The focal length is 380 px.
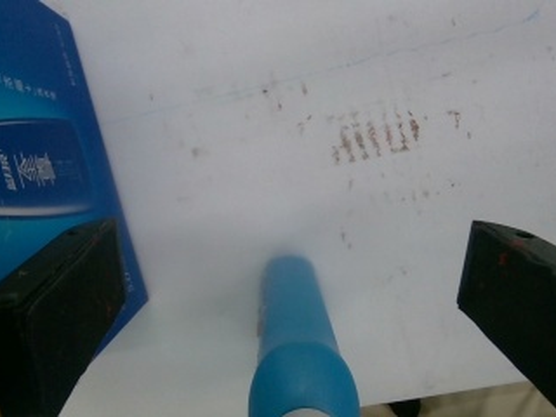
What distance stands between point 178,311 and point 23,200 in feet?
0.573

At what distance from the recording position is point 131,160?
0.311 metres

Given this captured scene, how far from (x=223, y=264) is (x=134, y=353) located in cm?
11.8

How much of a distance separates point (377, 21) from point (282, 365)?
267 millimetres

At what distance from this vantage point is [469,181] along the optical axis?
1.059 ft

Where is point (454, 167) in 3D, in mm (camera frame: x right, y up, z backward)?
(145, 34, -321)

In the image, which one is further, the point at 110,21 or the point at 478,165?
the point at 478,165

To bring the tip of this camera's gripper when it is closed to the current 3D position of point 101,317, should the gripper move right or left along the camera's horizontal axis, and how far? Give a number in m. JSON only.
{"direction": "left", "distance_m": 0.042}

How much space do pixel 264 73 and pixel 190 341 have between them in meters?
0.241

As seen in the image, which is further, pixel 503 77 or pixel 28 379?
pixel 503 77

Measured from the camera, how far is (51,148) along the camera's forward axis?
0.751 ft

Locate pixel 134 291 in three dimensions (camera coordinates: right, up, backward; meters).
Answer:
(-0.119, -0.069, -0.305)

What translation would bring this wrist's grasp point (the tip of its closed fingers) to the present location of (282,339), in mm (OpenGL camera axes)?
(0, -57, -71)

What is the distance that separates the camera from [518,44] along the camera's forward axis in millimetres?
307

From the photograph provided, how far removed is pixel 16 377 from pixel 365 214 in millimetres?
291

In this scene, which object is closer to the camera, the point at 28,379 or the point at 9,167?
the point at 28,379

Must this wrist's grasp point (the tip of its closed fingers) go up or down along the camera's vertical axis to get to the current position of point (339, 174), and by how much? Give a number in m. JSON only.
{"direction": "up", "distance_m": 0.036}

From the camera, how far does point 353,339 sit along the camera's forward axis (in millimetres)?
341

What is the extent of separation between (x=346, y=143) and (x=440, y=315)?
0.172 m

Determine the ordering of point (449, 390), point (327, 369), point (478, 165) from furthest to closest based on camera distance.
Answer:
point (449, 390) → point (478, 165) → point (327, 369)

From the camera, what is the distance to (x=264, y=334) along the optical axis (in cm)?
20.3

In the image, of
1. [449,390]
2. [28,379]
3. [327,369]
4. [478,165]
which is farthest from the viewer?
[449,390]

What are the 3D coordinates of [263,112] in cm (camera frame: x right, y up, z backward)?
(-1.3, 7.9, -31.0)

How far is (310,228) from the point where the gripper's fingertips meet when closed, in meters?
0.212

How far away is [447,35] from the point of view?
1.003 ft

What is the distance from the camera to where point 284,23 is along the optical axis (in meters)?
0.301

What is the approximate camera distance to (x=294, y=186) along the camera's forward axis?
1.047 ft
